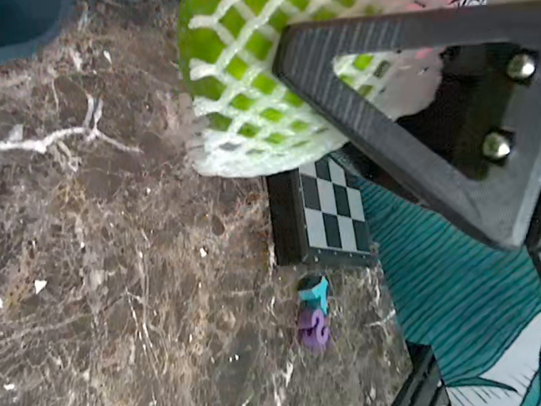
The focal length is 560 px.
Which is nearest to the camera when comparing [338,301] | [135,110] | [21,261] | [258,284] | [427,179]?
[427,179]

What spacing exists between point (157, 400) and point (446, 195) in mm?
272

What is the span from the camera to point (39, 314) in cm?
30.9

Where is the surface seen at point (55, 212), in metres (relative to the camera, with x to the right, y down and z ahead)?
(-0.130, 0.005, 0.329)

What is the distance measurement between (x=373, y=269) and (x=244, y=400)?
0.294 m

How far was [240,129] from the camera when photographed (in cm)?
17.4

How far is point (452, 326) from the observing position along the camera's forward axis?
30.20 inches

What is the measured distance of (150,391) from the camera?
1.205ft

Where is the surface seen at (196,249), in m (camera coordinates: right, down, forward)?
(-0.059, 0.031, 0.432)

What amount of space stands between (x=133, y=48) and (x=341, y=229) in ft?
0.903

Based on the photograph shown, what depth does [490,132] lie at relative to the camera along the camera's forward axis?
6.25 inches

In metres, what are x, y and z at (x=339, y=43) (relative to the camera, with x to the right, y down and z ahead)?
(0.018, -0.041, 0.151)

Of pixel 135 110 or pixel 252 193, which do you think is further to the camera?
pixel 252 193

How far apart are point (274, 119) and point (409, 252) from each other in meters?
0.628

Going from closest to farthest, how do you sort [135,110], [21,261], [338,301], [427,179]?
[427,179], [21,261], [135,110], [338,301]

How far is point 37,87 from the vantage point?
334 millimetres

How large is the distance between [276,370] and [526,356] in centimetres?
38.4

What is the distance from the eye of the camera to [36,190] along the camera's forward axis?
1.048 feet

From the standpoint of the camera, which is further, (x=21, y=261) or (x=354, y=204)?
(x=354, y=204)

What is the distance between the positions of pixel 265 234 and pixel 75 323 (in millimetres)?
222

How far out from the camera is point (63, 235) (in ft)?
1.088

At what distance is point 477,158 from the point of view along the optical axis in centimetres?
16.1

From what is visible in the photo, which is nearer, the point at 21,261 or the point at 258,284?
the point at 21,261
